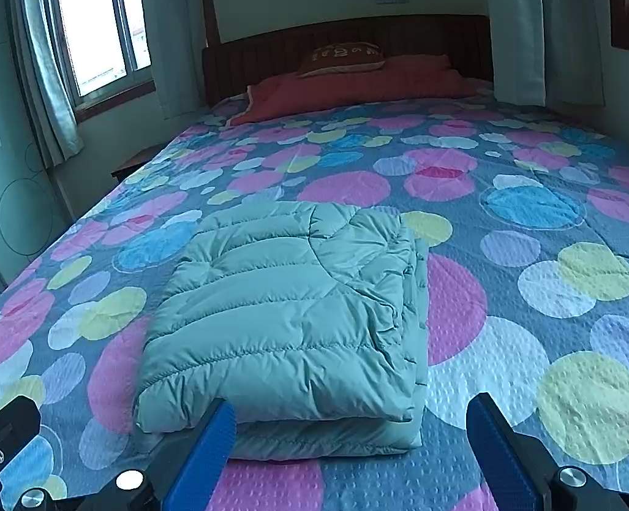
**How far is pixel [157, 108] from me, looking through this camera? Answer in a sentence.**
Seen from the camera, pixel [157, 108] lies at a depth of 197.1 cm.

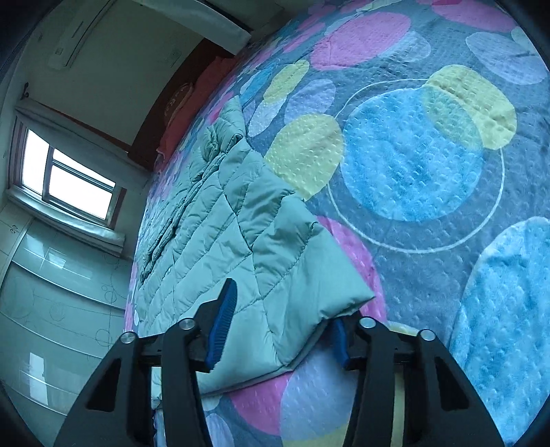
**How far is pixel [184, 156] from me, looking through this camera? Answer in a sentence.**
Seen from the camera, pixel [184, 156] lies at a depth of 69.4 cm.

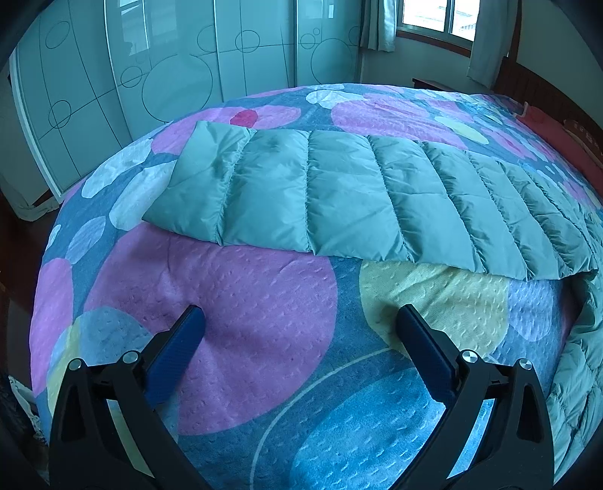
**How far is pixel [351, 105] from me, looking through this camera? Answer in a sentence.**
Seen from the camera, pixel [351, 105] lies at a depth of 26.3 cm.

